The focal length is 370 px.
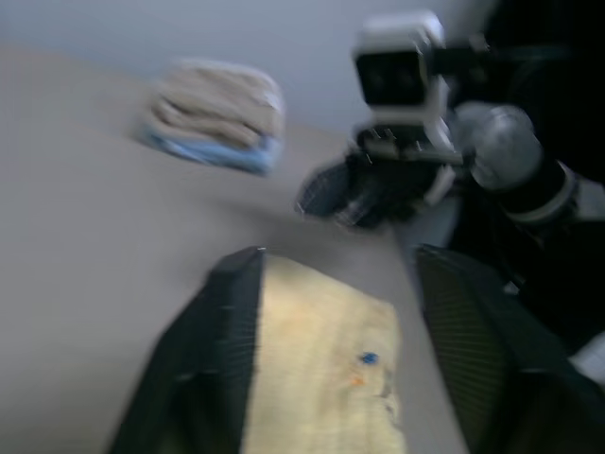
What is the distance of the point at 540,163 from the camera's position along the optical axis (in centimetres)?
31.7

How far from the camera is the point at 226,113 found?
1.446ft

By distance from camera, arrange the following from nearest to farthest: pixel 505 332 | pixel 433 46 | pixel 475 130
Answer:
pixel 505 332
pixel 433 46
pixel 475 130

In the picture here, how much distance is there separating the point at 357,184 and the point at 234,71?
1.133ft

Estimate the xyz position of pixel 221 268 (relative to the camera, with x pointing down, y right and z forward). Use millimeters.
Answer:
(9, -18, 85)

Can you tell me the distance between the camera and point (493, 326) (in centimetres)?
6.6

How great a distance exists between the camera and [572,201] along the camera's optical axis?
0.333 meters

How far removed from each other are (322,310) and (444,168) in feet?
0.424

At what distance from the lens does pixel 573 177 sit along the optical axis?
0.333m

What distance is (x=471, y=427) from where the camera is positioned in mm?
72

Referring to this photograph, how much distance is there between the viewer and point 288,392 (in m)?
0.212

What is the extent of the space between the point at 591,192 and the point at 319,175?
0.909 feet

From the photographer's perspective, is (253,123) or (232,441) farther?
(253,123)

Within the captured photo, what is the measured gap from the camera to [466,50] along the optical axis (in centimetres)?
21.0

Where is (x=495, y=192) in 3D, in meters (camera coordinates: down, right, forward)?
(-0.033, 0.178, 0.341)

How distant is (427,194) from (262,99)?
293mm

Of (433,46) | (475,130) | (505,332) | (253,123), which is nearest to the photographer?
(505,332)

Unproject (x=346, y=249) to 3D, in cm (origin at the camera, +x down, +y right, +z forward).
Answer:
(2.1, 4.5, 37.8)

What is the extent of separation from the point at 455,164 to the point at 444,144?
15 mm

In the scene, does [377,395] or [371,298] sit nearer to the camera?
[377,395]

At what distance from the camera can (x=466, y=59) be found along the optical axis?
21.1cm

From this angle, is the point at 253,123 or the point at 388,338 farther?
the point at 253,123

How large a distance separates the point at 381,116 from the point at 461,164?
2.39 inches
